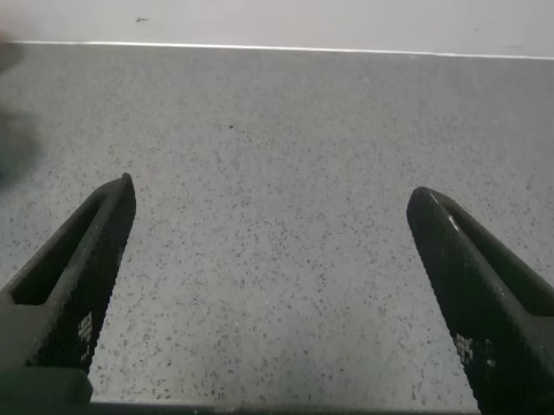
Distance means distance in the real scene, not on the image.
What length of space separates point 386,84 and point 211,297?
421 millimetres

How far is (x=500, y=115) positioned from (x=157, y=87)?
45.8cm

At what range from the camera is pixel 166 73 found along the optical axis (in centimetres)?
53.8

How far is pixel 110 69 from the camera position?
53.6 cm

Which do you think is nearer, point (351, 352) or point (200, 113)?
point (351, 352)

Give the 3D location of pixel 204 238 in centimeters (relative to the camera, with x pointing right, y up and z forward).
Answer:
(-6.4, -2.7, 32.7)

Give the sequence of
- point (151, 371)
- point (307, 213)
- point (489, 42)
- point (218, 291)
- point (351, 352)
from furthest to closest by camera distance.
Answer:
point (489, 42) → point (307, 213) → point (218, 291) → point (351, 352) → point (151, 371)

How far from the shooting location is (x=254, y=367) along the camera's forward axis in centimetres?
25.2

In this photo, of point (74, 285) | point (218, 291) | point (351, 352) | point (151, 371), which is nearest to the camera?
point (74, 285)

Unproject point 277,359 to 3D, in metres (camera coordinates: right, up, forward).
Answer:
(0.000, -0.104, 0.257)

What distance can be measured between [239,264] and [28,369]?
255mm

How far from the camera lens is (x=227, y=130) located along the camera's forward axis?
44.6 cm

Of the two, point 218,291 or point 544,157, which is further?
point 544,157

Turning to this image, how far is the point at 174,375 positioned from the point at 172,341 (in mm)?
24

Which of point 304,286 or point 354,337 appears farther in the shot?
point 304,286

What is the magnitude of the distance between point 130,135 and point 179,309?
0.242 m

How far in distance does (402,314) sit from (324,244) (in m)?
0.083

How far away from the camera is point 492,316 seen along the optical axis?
8.5 cm

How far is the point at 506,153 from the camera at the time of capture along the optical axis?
0.456 m

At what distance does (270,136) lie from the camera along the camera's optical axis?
1.461ft

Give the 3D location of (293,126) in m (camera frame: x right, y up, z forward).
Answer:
(0.019, 0.099, 0.463)

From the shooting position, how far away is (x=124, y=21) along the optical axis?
574 mm

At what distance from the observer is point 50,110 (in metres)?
0.450
